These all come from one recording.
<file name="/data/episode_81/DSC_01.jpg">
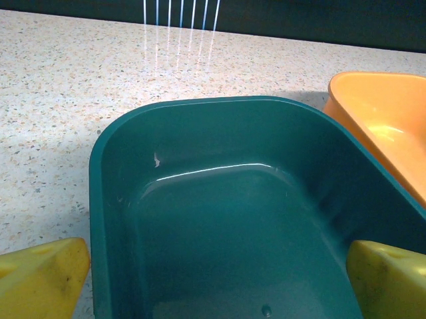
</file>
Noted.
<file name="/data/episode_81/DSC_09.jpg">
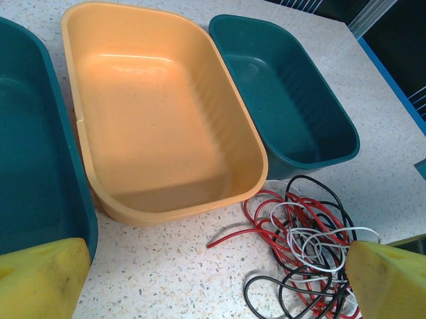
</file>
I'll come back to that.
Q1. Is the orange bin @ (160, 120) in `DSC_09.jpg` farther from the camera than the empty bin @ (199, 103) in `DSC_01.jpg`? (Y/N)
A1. Y

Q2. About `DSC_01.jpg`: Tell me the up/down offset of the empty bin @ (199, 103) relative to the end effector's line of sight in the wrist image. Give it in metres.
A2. up: 0.027

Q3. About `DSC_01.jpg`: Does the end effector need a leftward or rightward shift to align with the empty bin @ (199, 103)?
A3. left

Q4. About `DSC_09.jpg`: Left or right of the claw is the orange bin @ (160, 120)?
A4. left

